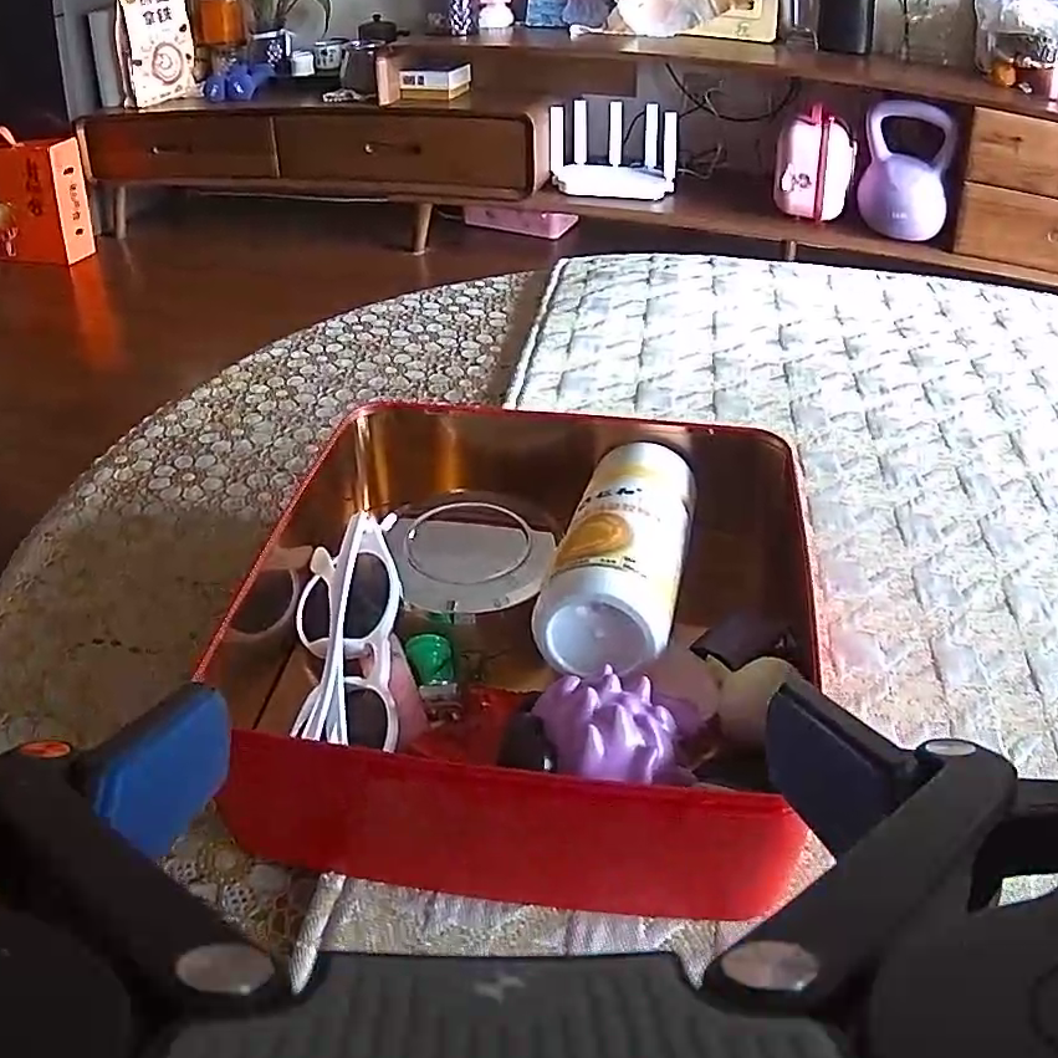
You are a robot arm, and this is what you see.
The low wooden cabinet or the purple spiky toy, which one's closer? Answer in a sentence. The nearer one is the purple spiky toy.
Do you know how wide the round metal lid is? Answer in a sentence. That'd be about 0.060 meters.
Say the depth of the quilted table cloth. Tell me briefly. Approximately 0.474 meters.
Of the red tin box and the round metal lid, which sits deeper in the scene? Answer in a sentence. It would be the round metal lid.
